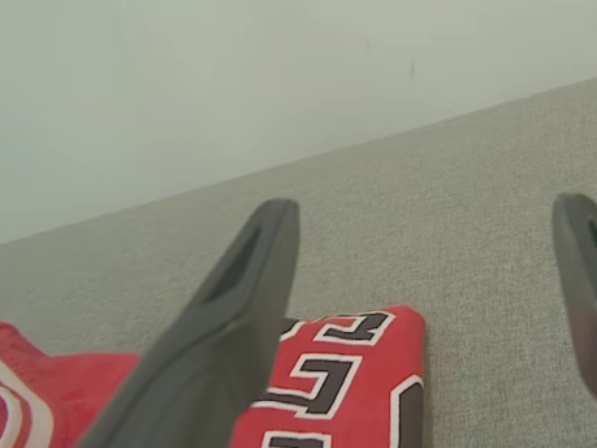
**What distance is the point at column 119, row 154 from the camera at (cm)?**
76cm

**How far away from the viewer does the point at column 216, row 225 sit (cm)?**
42cm

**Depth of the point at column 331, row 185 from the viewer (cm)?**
41cm

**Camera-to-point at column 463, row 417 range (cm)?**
22cm

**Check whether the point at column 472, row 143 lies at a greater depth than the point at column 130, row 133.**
no

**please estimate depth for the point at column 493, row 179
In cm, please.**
34cm

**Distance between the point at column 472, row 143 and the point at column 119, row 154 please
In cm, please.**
48cm

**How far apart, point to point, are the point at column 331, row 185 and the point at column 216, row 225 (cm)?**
7cm

